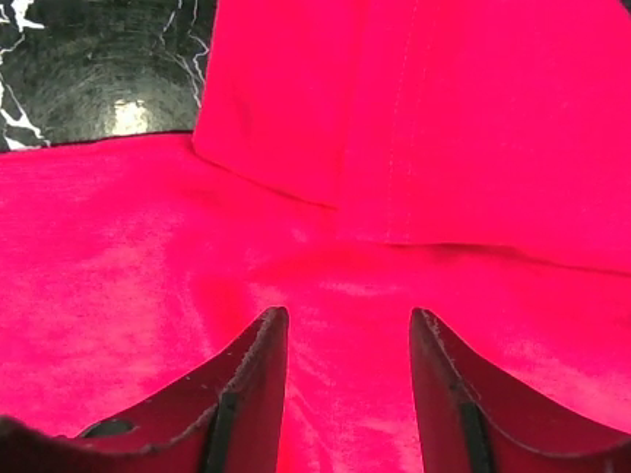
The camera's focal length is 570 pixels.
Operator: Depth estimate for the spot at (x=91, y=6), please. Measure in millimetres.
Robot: 172 mm
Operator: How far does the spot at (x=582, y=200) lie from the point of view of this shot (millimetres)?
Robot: 185 mm
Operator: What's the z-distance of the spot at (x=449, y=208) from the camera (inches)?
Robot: 7.4 in
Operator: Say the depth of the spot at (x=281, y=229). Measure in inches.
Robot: 7.6 in
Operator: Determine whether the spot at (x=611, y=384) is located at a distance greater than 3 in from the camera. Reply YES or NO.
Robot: YES
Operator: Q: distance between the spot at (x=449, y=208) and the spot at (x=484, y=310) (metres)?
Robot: 0.037 m
